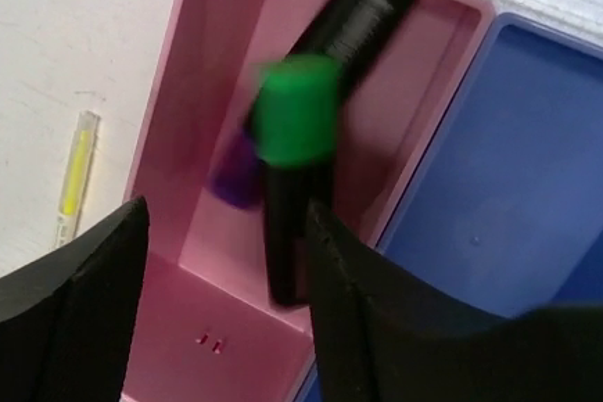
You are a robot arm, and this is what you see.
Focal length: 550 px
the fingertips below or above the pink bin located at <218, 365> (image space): above
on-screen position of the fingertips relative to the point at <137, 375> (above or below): above
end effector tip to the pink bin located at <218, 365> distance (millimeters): 96
